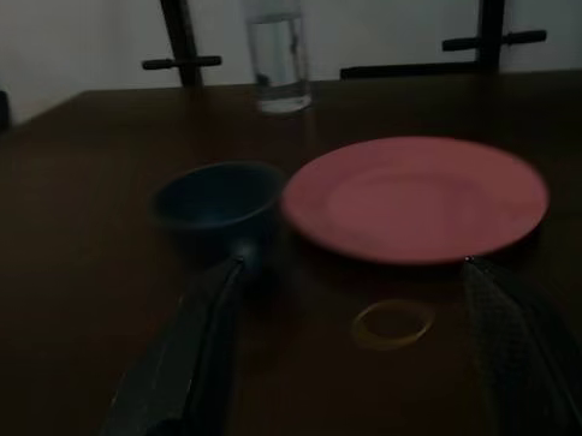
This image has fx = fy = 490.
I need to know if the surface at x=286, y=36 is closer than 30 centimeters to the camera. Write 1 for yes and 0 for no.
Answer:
0
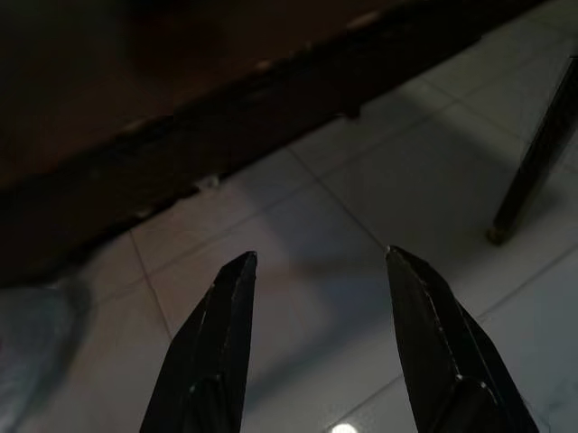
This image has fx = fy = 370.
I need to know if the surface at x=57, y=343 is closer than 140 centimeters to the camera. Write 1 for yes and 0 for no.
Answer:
1
